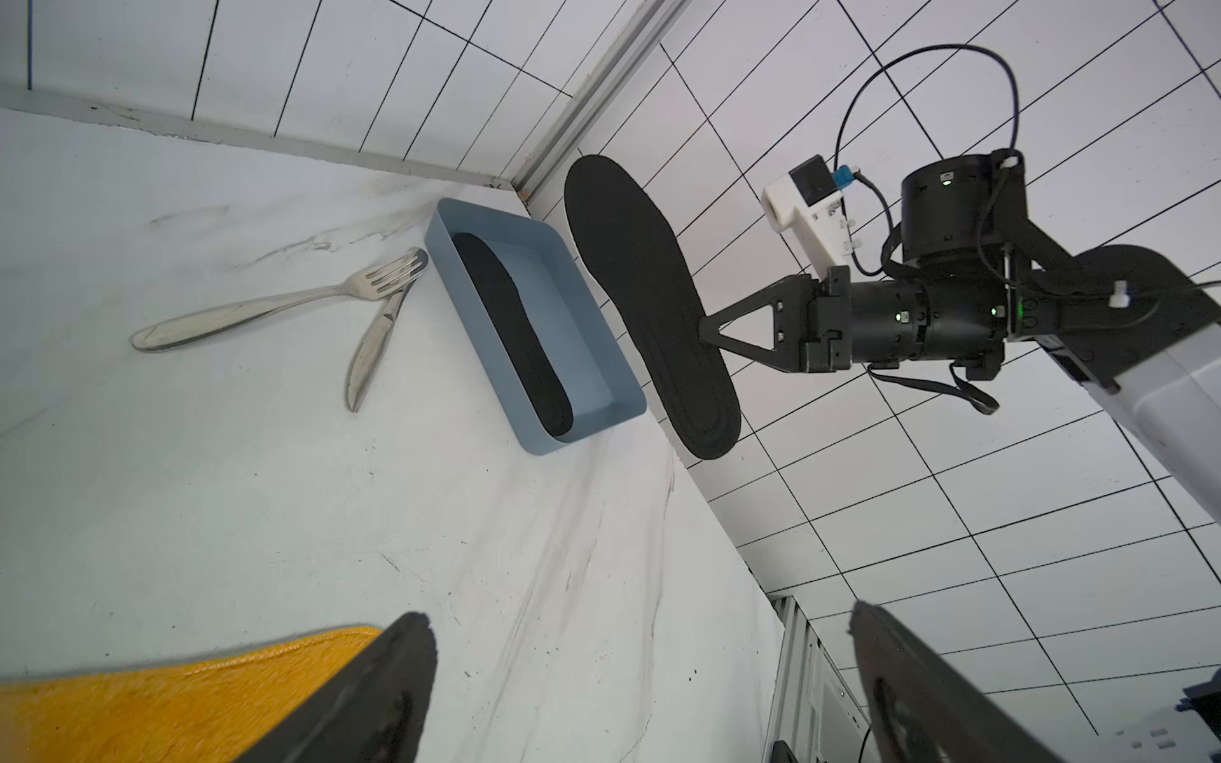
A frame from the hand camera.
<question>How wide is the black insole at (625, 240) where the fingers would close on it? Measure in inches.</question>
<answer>approx. 2.3 inches</answer>
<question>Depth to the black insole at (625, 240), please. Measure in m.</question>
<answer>approx. 0.298 metres</answer>
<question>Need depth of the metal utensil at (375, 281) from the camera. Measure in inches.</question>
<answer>approx. 14.6 inches</answer>
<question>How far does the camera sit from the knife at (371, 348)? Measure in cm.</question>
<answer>approx. 34.2 centimetres</answer>
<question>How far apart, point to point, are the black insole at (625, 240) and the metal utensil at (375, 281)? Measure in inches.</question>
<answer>approx. 9.0 inches</answer>
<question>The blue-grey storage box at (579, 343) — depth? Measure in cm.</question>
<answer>approx. 54.8 centimetres</answer>
